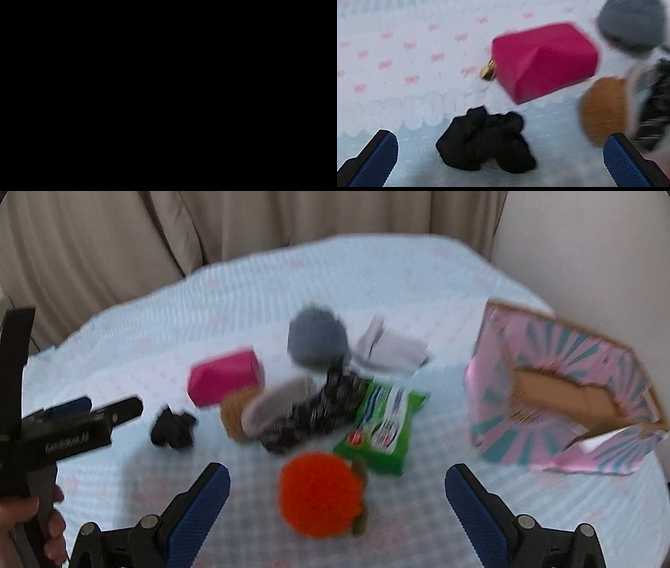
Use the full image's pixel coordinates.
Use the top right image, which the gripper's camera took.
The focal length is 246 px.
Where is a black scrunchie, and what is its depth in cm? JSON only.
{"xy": [487, 145], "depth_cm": 18.9}
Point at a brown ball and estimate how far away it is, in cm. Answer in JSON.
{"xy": [601, 114], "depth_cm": 21.1}
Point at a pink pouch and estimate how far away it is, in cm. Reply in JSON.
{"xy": [544, 61], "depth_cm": 23.4}
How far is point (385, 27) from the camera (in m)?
0.30
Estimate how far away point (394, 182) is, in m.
0.19
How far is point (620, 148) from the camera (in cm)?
9.2
